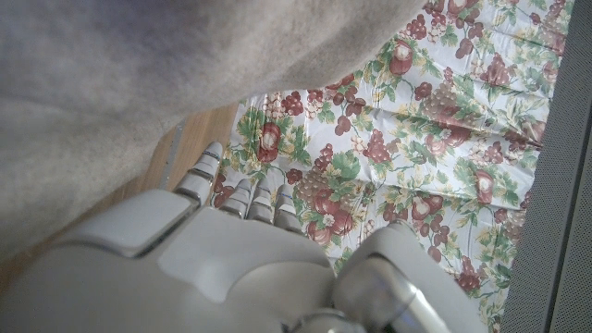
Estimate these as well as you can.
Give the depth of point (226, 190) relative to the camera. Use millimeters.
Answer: 532 mm
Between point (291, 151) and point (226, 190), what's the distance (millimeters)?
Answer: 194 mm
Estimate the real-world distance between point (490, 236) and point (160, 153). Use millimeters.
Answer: 833 mm
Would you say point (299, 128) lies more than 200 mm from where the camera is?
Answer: yes
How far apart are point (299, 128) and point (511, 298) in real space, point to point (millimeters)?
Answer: 768 mm
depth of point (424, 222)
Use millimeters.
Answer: 587 mm
